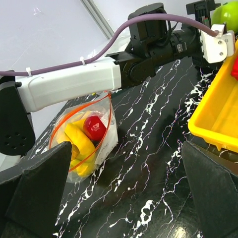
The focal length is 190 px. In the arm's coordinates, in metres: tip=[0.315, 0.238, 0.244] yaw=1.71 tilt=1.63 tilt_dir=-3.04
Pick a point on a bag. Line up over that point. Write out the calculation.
Bag: pixel (100, 143)
Going straight down, the gripper lands at: (204, 224)
Error right in the image ≈ -0.166 m
Error up in the image ≈ 0.175 m
Image right, in the arm's axes = (cos(yaw), sin(yaw)) = (cos(1.71), sin(1.71)) = (-0.139, 0.990)
Image up, in the arm's axes = (-sin(yaw), cos(yaw)) = (-0.990, -0.139)
Move = error right × image right + error up × image up = -0.166 × (-0.139, 0.990) + 0.175 × (-0.990, -0.139) = (-0.150, -0.189) m
Goal = tip + move = (0.315, 0.238) + (-0.150, -0.189) = (0.165, 0.049) m
Distance to move = √((-0.150)² + (-0.189)²) = 0.241 m
Lined up already (within 0.02 m)? 0.241 ≥ 0.02, so no
